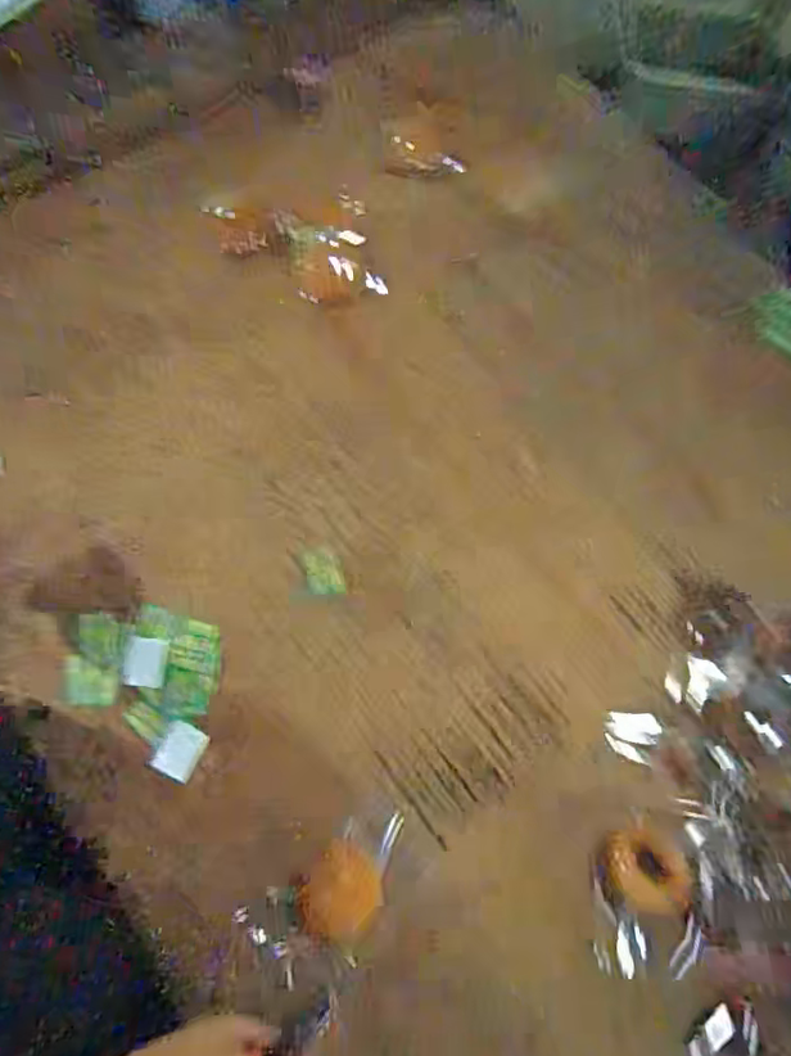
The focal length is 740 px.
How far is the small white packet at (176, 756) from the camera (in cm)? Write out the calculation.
Edges: (195, 725), (165, 777)
Physical span ≈ 6.2 cm
Span in pixels = √((195 - 165)² + (777 - 725)²) = 60 px
Depth = focal length × physical span / span in pixels = 740 × 6.2 / 60 = 76.5 cm
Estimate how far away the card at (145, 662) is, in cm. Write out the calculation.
Edges: (144, 637), (144, 688)
Physical span ≈ 5.6 cm
Span in pixels = 688 - 637 = 51 px
Depth = focal length × physical span / span in pixels = 740 × 5.6 / 51 = 81.3 cm
